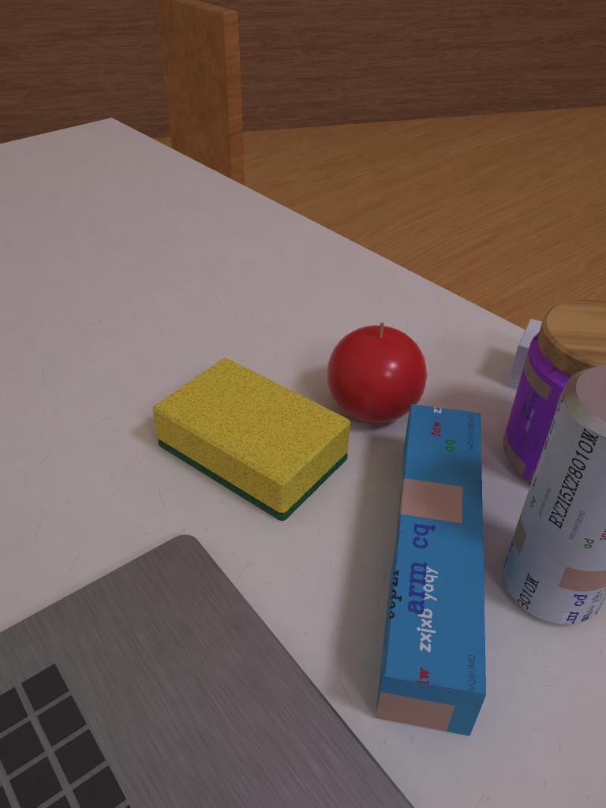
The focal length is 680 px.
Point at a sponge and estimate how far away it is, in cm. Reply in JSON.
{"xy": [252, 436], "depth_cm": 40.9}
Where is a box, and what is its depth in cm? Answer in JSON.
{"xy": [436, 578], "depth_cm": 32.8}
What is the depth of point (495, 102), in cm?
333.1
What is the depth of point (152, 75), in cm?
287.5
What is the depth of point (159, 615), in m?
0.342
